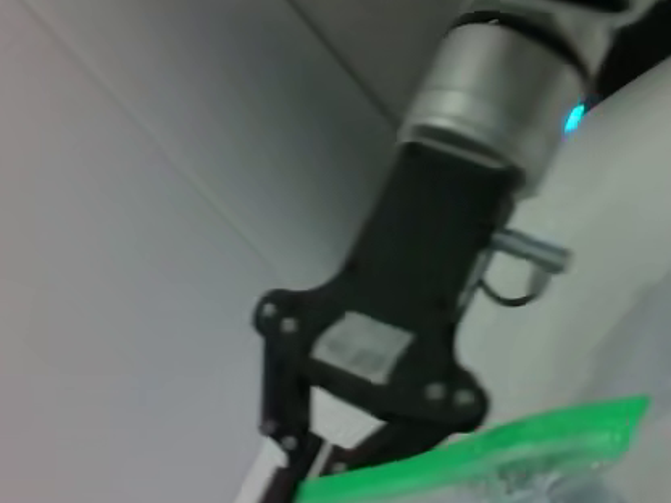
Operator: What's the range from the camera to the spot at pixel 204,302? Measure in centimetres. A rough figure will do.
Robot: 74 cm.
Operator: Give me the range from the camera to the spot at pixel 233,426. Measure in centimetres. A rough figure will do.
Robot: 70 cm.
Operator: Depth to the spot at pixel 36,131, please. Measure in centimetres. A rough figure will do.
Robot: 69 cm.
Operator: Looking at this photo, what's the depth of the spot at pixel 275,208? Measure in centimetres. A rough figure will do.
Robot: 87 cm.
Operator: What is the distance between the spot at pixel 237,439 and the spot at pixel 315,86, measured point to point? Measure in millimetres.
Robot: 459 mm.
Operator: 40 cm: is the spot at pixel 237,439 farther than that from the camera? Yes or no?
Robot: Yes.
